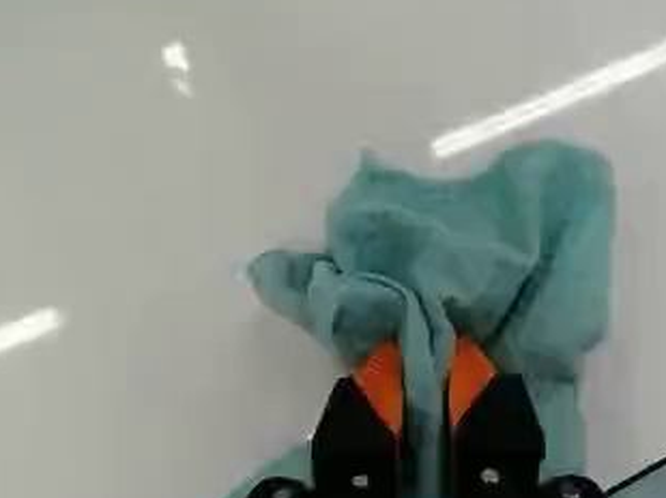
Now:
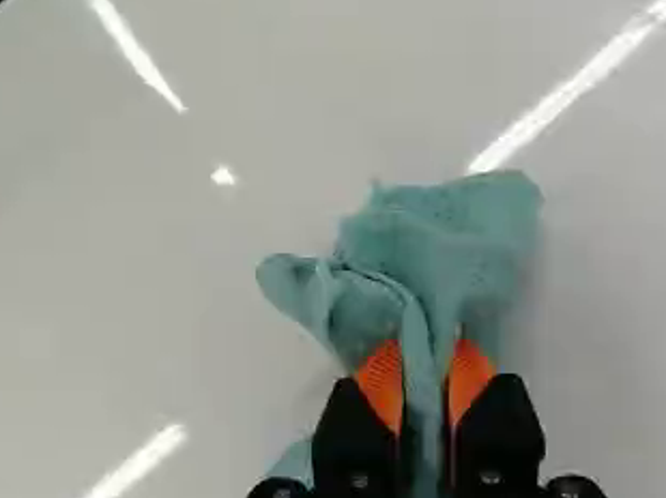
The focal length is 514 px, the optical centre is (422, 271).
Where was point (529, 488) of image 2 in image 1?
on the gripper
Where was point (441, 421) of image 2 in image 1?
moved
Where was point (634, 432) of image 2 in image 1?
[577, 373]
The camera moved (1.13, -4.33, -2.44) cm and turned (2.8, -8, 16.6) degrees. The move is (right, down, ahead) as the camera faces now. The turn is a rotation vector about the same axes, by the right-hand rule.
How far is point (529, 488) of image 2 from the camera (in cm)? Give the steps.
Match in image 1: it moves with the camera, so can't triangulate
Depth by eye ≈ 13.0 cm
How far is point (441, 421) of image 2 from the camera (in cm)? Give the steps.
Match in image 1: it moved, so can't triangulate
Depth by eye ≈ 14.7 cm
